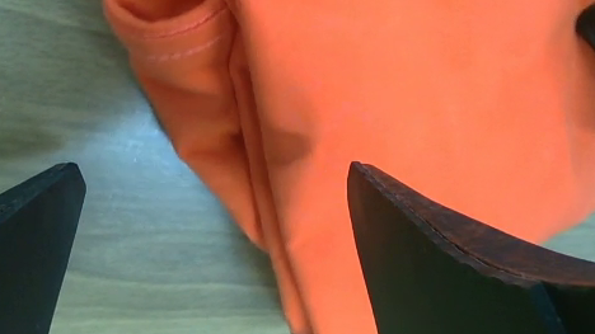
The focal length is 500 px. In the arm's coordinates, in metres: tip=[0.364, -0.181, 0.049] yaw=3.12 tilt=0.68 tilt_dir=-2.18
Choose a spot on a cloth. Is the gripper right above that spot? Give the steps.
Cloth: pixel (319, 19)
Where the gripper would land: (190, 148)
Gap right in the image: about 0.035 m
Gap up in the image: about 0.044 m
Image right, in the arm's axes = (cos(yaw), sin(yaw)) = (cos(3.12), sin(3.12)) = (-1.000, 0.022)
Image up, in the arm's axes = (-sin(yaw), cos(yaw)) = (-0.022, -1.000)
Move = gap right * image right + gap up * image up = 0.035 * (-1.000, 0.022) + 0.044 * (-0.022, -1.000) = (-0.036, -0.043) m
New position = tip + move = (0.364, -0.181) + (-0.036, -0.043) = (0.328, -0.224) m
Length of the move = sqrt((-0.036)^2 + (-0.043)^2) = 0.056 m
Lined up (within 0.02 m)? 0.056 >= 0.02, so no
